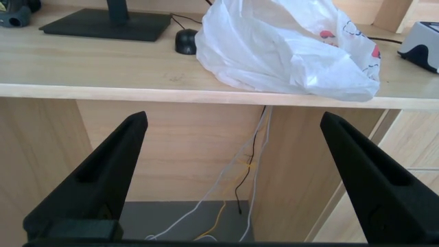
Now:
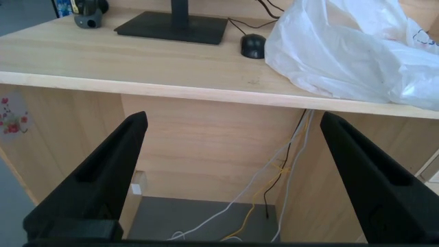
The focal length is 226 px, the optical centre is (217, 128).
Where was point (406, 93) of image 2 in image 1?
[310, 83]
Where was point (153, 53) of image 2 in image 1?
[77, 52]
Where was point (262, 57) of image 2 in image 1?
[194, 52]
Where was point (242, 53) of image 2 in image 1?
[176, 50]
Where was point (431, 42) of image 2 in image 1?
[357, 33]
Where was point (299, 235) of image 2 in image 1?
[267, 229]
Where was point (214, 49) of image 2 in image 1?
[149, 47]
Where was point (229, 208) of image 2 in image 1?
[199, 207]
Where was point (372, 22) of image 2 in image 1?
[306, 14]
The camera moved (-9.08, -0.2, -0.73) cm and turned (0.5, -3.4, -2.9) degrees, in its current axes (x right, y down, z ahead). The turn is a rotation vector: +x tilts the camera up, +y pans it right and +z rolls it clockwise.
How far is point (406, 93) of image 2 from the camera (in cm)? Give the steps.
Same point in image 1: (310, 83)
Lens distortion: small
With the camera's turn undone = (310, 83) rotated by (-0.5, 3.4, 2.9) degrees = (328, 89)
Shift in x = 328 - 406 = -78 px
Pixels from centre = 328 - 217 = 111 px
Depth = (focal length × move right - pixels from centre × move ahead) / shift = (226 × (-9.08) - 111 × (-0.73)) / (-78) = (-2052.08 - (-81.03)) / (-78) = -1971.05 / (-78) = 25.3 cm
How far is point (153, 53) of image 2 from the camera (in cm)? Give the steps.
Same point in image 1: (77, 52)
Lens distortion: small
With the camera's turn undone = (77, 52) rotated by (-0.5, 3.4, 2.9) degrees = (99, 50)
Shift in x = 99 - 153 = -54 px
Pixels from centre = 99 - 217 = -118 px
Depth = (focal length × move right - pixels from centre × move ahead) / shift = (226 × (-9.08) - (-118) × (-0.73)) / (-54) = (-2052.08 - 86.14) / (-54) = -2138.22 / (-54) = 39.6 cm
